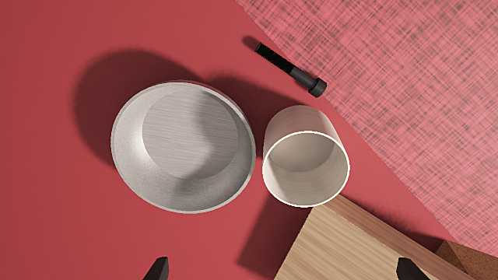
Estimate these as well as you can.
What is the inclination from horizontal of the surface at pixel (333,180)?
89 deg
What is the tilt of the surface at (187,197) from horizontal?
67 deg
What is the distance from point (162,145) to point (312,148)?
11.0 cm
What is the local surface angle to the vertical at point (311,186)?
1 deg
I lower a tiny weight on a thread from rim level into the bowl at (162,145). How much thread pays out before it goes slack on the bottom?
2.5 cm
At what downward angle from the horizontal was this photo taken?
66 deg
